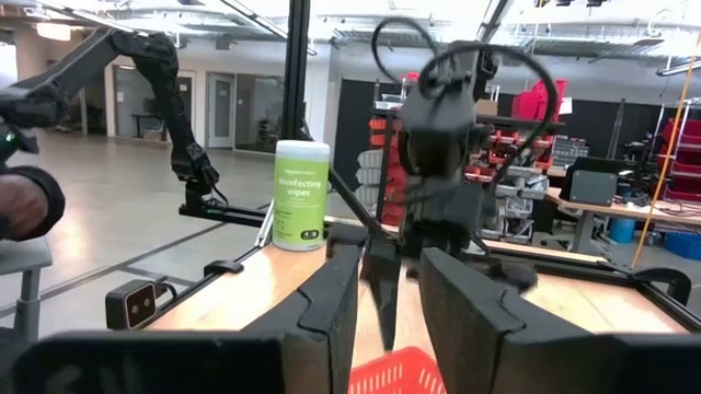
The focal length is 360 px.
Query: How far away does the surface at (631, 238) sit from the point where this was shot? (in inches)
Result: 136.6in
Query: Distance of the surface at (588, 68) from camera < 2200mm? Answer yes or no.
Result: No
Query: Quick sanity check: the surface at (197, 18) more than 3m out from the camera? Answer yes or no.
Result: Yes
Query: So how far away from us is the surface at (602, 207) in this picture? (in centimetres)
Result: 219.6cm
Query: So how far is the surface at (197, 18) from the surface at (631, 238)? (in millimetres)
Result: 6084mm
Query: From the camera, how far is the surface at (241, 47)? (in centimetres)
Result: 527.2cm
